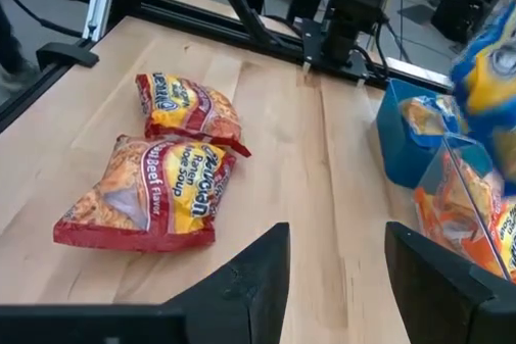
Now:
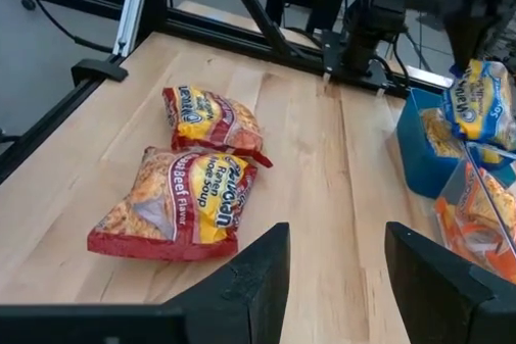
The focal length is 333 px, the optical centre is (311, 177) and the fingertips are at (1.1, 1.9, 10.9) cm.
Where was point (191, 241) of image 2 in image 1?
[166, 231]
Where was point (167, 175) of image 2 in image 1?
[139, 163]
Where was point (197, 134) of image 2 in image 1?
[172, 121]
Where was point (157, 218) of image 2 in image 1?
[129, 207]
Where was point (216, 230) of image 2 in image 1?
[191, 219]
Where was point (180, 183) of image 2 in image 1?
[153, 171]
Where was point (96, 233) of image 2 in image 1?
[64, 223]
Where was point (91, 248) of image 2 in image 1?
[58, 239]
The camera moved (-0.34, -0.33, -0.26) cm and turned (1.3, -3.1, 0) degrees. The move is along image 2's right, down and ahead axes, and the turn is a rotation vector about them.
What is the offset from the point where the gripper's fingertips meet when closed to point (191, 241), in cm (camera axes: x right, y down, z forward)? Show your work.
Same point in image 1: (166, 231)
Lens distortion: small
With the camera's turn undone = (166, 231) rotated by (-1.3, 3.1, 0) degrees = (186, 238)
Shift in x = 186 - 191 = -5 px, too small to triangulate
Estimated depth ~ 26.9 cm
Right of the camera = (x - centre x) * depth / focal length = (191 - 311) * 26.9 / 333 = -9.7 cm
Down from the camera = (y - centre y) * depth / focal length = (241 - 177) * 26.9 / 333 = 5.2 cm
Offset = (right, down, depth) - fingertips = (-9.7, 5.2, 26.9) - (1.1, 1.9, 10.9) = (-10.8, 3.3, 16.0) cm
If I closed now, would that point be between the fingertips? no
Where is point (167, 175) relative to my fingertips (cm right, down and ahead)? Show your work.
Same point in image 1: (139, 163)
Lens distortion: small
With the camera's turn undone = (139, 163) rotated by (-1.3, 3.1, 0) degrees = (161, 171)
Shift in x = 161 - 167 = -6 px, too small to triangulate
Estimated depth ~ 27.8 cm
Right of the camera = (x - centre x) * depth / focal length = (167 - 311) * 27.8 / 333 = -12.0 cm
Down from the camera = (y - centre y) * depth / focal length = (175 - 177) * 27.8 / 333 = -0.2 cm
Offset = (right, down, depth) - fingertips = (-12.0, -0.2, 27.8) - (1.1, 1.9, 10.9) = (-13.1, -2.1, 16.9) cm
If I closed now, would that point be between the fingertips? no
